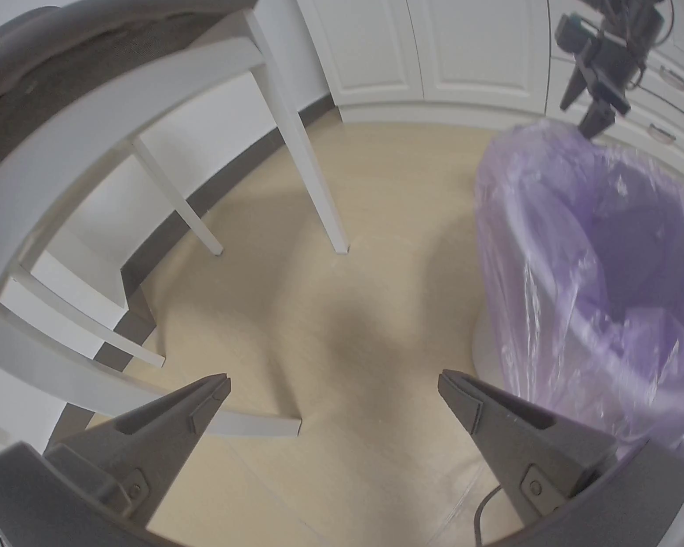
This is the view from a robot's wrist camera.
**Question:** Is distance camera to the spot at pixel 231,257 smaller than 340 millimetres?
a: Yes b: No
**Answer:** b: No

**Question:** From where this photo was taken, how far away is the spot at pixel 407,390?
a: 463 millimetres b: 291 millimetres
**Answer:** b: 291 millimetres

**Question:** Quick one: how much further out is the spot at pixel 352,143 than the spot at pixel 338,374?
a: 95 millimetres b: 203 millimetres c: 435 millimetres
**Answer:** c: 435 millimetres

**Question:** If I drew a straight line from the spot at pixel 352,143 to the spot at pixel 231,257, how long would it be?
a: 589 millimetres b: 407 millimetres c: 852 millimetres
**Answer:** a: 589 millimetres

